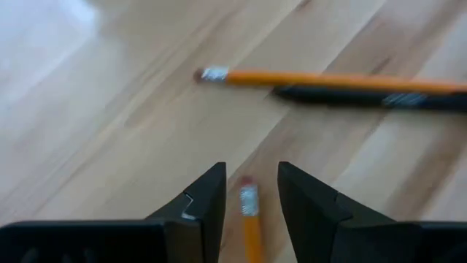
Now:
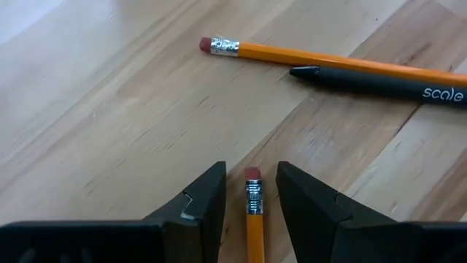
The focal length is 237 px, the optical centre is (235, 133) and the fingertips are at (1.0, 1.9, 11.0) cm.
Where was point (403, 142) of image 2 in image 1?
[374, 143]
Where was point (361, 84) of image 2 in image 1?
[333, 98]
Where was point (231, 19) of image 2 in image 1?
[219, 51]
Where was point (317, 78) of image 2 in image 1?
[295, 96]
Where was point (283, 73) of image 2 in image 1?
[266, 94]
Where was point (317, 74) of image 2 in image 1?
[294, 93]
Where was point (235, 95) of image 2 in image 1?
[226, 116]
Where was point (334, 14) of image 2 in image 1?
[306, 39]
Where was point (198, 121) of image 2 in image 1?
[196, 140]
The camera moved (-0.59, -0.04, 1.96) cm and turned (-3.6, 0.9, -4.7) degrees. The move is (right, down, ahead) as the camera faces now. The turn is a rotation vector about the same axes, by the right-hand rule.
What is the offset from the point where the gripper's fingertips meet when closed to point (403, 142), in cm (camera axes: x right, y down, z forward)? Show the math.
Match in image 1: (374, 143)
Lens distortion: small
Corrected for the turn = (374, 143) rotated by (3.6, -0.9, 4.7) degrees = (368, 139)
Shift in x = 368 - 403 = -35 px
Pixels from centre = 368 - 235 = 133 px
Depth = (focal length * move right - pixels from centre * move ahead) / shift = (237 * (-0.59) - 133 * 1.96) / (-35) = (-139.83 - 260.68) / (-35) = -400.51 / (-35) = 11.4 cm
Right of the camera = (x - centre x) * depth / focal length = (403 - 235) * 11.4 / 237 = 8.1 cm
Down from the camera = (y - centre y) * depth / focal length = (142 - 133) * 11.4 / 237 = 0.4 cm
Offset = (right, down, depth) - fingertips = (8.1, 0.4, 11.4) - (1.0, 1.9, 11.0) = (7.1, -1.5, 0.4) cm
Is that point where the fingertips would close? no
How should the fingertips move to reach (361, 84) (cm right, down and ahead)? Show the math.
Match in image 1: (333, 98)
Lens distortion: small
Corrected for the turn = (333, 98) rotated by (3.6, -0.9, 4.7) degrees = (333, 91)
Shift in x = 333 - 361 = -28 px
Pixels from centre = 333 - 235 = 98 px
Depth = (focal length * move right - pixels from centre * move ahead) / shift = (237 * (-0.59) - 98 * 1.96) / (-28) = (-139.83 - 192.08) / (-28) = -331.91 / (-28) = 11.9 cm
Right of the camera = (x - centre x) * depth / focal length = (361 - 235) * 11.9 / 237 = 6.3 cm
Down from the camera = (y - centre y) * depth / focal length = (84 - 133) * 11.9 / 237 = -2.5 cm
Offset = (right, down, depth) - fingertips = (6.3, -2.5, 11.9) - (1.0, 1.9, 11.0) = (5.3, -4.4, 0.9) cm
Is that point where the fingertips would close? no
